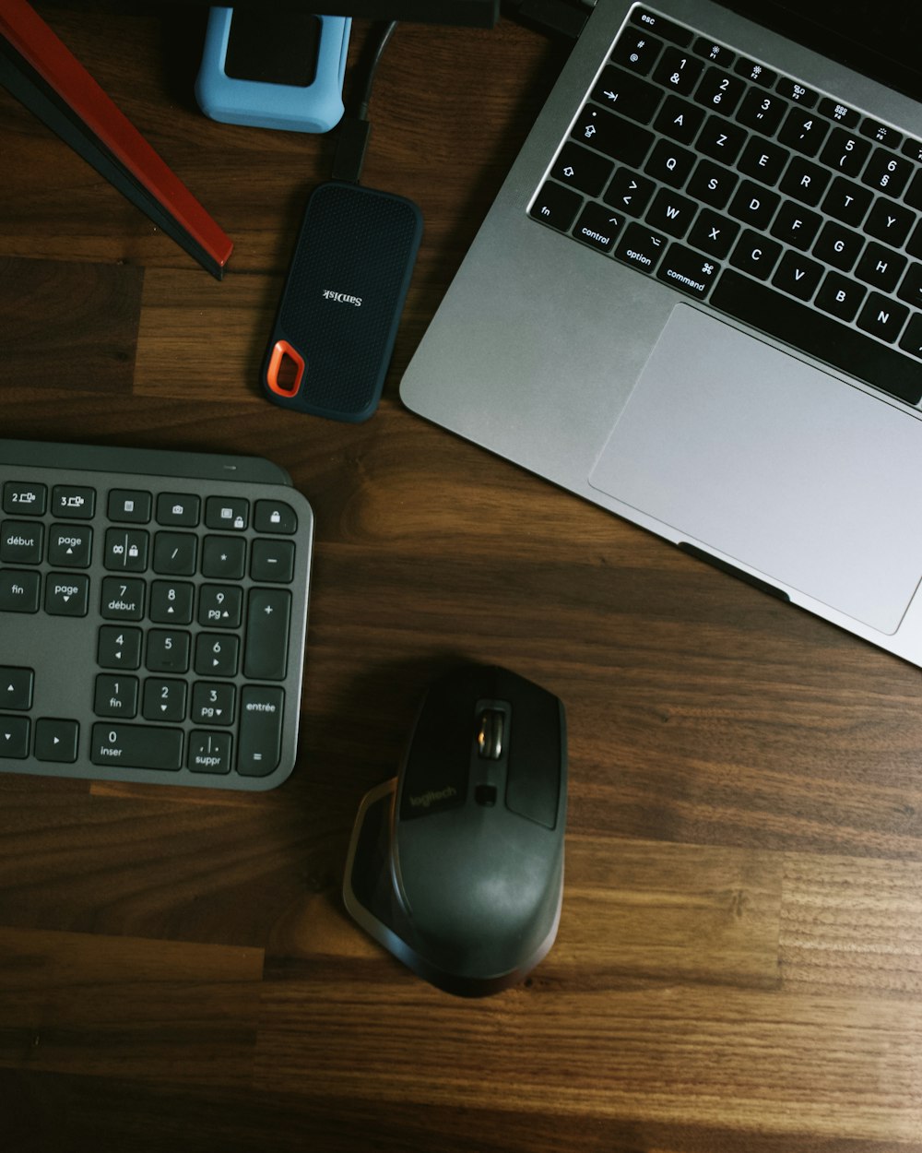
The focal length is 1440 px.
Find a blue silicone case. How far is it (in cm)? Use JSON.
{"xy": [268, 96], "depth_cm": 59.3}
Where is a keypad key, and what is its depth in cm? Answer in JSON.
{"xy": [136, 746], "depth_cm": 56.8}
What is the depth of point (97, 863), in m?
0.582
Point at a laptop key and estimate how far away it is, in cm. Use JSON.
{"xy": [688, 271], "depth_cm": 58.5}
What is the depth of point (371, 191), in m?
0.602
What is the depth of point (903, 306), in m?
0.580
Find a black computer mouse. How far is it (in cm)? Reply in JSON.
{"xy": [468, 834], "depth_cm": 52.7}
